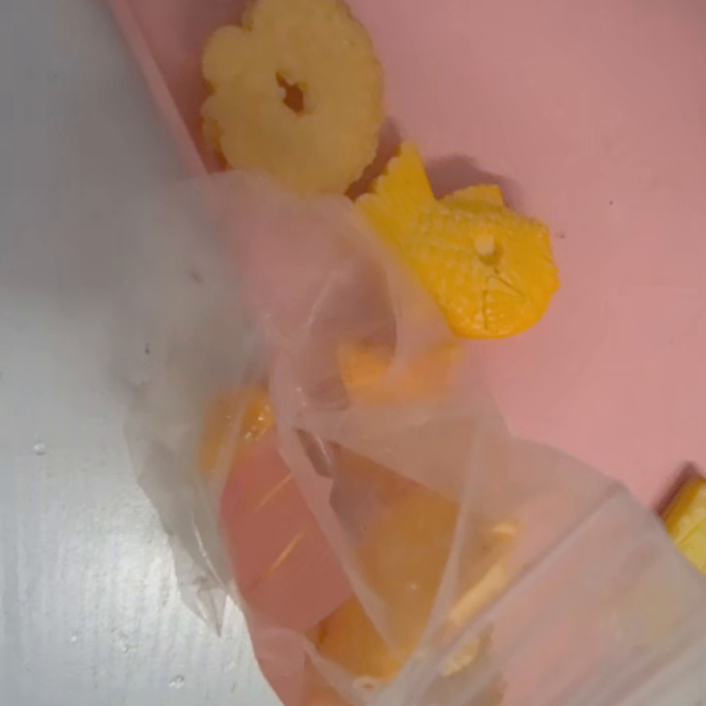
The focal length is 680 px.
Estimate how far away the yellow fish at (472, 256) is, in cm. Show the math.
Real size: about 5.4 cm
Opposite edges: (377, 179), (543, 315)
Apparent size = sqrt((543 - 377)^2 + (315 - 179)^2) = 215 px
Distance from the camera = focal length * real size / apparent size = 680 * 5.4 / 215 = 17.1 cm
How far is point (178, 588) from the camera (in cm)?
17.9
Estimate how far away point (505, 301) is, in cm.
17.1
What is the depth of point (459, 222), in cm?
16.5
